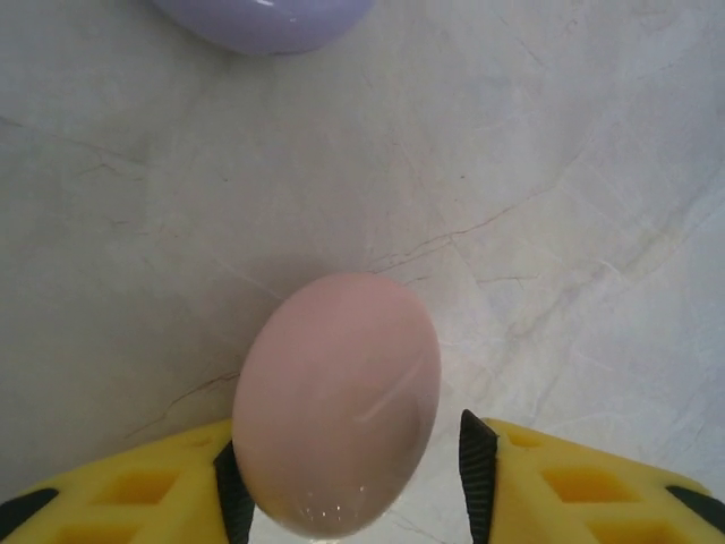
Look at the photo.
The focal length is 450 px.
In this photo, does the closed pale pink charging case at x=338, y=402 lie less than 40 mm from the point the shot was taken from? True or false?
false

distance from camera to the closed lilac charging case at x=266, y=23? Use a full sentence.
The range from the camera to the closed lilac charging case at x=266, y=23 is 68 mm.

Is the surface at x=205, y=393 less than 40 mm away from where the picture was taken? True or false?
false

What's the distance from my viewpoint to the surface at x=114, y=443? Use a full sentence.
From the lens, the surface at x=114, y=443 is about 80 mm away.

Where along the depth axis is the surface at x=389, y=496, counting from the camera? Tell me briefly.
The surface at x=389, y=496 is at a depth of 82 mm.

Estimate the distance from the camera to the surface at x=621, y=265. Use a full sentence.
Seen from the camera, the surface at x=621, y=265 lies at a depth of 167 mm.

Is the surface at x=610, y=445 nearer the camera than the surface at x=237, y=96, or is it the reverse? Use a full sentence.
Measured from the camera, the closer of the surface at x=610, y=445 and the surface at x=237, y=96 is the surface at x=237, y=96.

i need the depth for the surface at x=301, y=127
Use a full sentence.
The range from the camera to the surface at x=301, y=127 is 89 mm.

